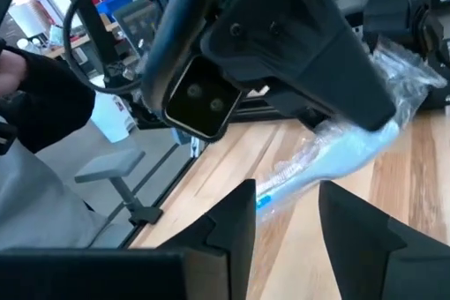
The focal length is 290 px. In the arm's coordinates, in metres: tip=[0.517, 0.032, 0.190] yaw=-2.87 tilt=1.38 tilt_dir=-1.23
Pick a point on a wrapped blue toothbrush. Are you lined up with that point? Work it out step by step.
Wrapped blue toothbrush: at (332, 162)
Where the gripper would land if lowered vertically: below the image
Offset right in the image ≈ 0.018 m
Offset up in the image ≈ 0.006 m
Image right, in the arm's axes = (cos(yaw), sin(yaw)) = (cos(-2.87), sin(-2.87)) = (-0.963, -0.268)
Image up, in the arm's axes = (-sin(yaw), cos(yaw)) = (0.268, -0.963)
Move = offset right * image right + offset up * image up = 0.018 * (-0.963, -0.268) + 0.006 * (0.268, -0.963) = (-0.016, -0.011) m
New position = tip + move = (0.517, 0.032) + (-0.016, -0.011) = (0.501, 0.021) m
Length of the move = sqrt((-0.016)^2 + (-0.011)^2) = 0.019 m
Lined up (within 0.02 m)? 0.019 < 0.02, so yes
